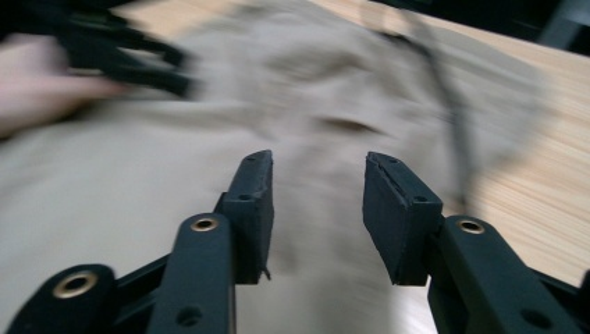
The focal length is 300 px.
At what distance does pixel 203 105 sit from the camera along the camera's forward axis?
0.975ft

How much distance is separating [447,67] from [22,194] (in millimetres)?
425

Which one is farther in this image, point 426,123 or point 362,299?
point 426,123

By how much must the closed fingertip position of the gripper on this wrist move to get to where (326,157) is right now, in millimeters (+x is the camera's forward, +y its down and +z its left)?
(142, -14, -18)

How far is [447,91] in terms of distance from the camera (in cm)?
31.2

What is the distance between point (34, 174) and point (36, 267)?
94mm

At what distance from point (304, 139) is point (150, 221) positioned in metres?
0.138

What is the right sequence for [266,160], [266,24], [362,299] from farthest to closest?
[266,24], [362,299], [266,160]

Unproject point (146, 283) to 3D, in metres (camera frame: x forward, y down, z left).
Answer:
(0.064, 0.025, 0.031)

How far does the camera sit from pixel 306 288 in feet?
0.603

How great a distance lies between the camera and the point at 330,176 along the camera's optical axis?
0.243 meters

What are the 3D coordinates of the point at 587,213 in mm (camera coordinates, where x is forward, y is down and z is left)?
(211, 33, -206)

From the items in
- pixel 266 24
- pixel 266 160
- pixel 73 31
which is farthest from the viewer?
pixel 266 24

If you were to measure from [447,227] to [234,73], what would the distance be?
0.316 metres

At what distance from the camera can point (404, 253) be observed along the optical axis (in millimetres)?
79

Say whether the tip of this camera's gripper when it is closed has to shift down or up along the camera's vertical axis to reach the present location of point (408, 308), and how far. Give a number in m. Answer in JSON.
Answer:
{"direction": "down", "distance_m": 0.076}

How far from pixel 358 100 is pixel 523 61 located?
0.213 m

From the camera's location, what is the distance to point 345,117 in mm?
280

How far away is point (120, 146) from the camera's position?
27.0cm

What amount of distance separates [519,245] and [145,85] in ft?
1.057

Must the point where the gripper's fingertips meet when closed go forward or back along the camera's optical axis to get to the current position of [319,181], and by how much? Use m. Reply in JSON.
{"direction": "forward", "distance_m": 0.126}

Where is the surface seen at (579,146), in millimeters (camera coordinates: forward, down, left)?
(254, -17, -241)

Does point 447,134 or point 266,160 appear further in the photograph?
point 447,134

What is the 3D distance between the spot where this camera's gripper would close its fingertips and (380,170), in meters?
0.026

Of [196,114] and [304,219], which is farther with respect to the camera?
[196,114]

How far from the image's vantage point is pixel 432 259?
74 mm

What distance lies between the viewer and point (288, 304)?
0.178m
